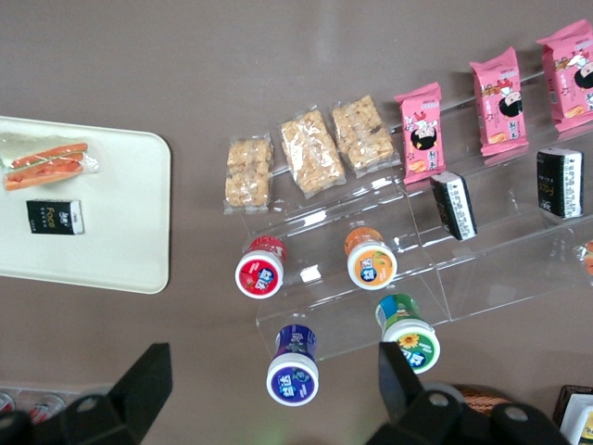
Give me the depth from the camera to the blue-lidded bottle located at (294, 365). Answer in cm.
About 36.6 cm
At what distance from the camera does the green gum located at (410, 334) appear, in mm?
About 354 mm
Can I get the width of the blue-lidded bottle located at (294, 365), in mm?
About 50 mm
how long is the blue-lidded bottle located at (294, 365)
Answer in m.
About 0.092 m
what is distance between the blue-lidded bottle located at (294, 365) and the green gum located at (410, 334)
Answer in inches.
About 4.8 in
